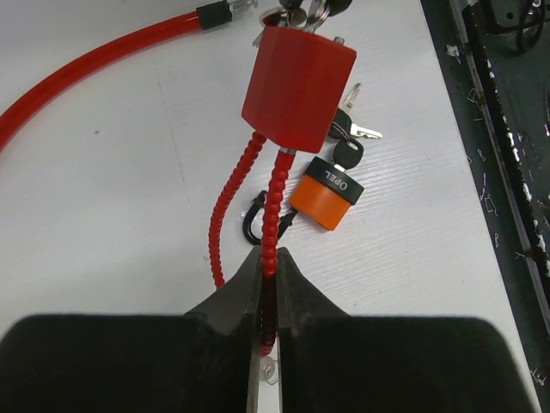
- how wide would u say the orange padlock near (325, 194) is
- Probably around 4.2 cm.
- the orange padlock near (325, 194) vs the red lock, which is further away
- The orange padlock, by depth.
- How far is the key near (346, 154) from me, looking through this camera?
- I'd estimate 26.1 cm.
